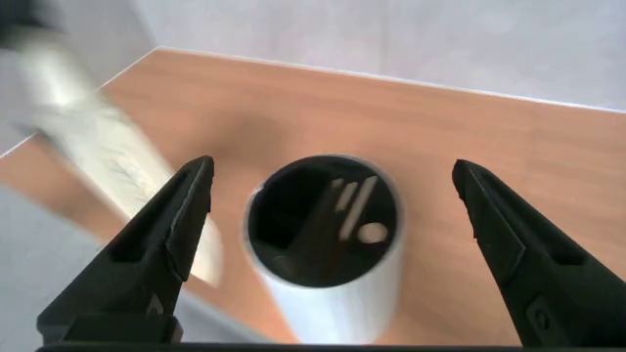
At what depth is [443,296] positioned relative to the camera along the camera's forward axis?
0.440m

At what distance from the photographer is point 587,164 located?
55.7cm

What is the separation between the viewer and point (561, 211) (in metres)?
0.503

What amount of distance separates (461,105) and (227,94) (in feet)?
1.982

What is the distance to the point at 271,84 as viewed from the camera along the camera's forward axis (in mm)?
884

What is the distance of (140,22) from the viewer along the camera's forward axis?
39.56 inches

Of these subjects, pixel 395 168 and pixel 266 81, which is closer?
pixel 395 168

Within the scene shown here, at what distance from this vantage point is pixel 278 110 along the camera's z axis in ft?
2.655

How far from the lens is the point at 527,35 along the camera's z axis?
58.2 cm

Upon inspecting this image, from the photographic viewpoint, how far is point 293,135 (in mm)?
731

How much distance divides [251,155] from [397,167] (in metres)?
0.311

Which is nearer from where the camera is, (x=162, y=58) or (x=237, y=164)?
(x=237, y=164)

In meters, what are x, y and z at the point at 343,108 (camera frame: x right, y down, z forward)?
(0.076, -0.167, 0.773)

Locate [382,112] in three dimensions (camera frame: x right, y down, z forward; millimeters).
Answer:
(162, -148, 735)

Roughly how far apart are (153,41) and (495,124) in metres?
1.049

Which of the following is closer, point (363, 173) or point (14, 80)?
point (363, 173)

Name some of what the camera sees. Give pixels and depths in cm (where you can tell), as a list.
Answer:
- holder (328,254): 28.4 cm
- knife blade (117,176)

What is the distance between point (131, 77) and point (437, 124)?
3.089ft
